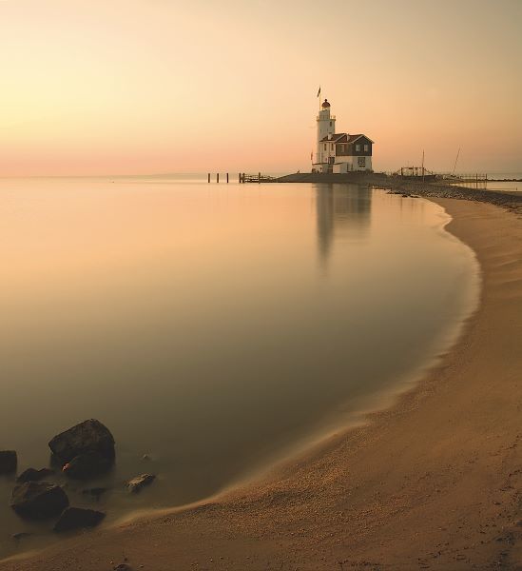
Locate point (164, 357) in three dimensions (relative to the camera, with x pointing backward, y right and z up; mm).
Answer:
(-9398, -1740, -1300)

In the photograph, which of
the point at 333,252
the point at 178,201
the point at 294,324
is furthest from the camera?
the point at 178,201

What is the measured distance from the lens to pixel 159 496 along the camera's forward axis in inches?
205

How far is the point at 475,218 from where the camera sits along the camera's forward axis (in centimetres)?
3231

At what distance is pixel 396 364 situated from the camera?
8711 millimetres

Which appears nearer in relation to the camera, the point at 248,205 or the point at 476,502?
the point at 476,502

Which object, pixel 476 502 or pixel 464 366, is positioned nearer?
pixel 476 502

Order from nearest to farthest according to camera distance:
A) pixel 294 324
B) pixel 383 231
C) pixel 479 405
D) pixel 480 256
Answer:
pixel 479 405 → pixel 294 324 → pixel 480 256 → pixel 383 231

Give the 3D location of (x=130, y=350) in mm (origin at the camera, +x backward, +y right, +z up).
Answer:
(-9797, -2460, -1230)

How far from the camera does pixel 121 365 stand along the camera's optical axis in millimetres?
9000

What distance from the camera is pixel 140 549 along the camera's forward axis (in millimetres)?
4246

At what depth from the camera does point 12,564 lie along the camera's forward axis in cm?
420

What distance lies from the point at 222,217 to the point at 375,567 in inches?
1591

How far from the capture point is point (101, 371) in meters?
8.74

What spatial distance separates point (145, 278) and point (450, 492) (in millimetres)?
14484

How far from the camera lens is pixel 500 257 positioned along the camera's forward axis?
17.9m

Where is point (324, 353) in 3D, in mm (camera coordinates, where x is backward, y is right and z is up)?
(-9430, 1158, -1236)

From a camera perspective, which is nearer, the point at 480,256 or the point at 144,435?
the point at 144,435

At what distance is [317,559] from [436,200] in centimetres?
5618

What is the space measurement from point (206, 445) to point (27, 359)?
4.80 meters

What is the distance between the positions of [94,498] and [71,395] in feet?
9.65

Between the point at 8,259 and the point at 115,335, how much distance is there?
49.1 ft

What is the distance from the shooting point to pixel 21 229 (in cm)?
3672
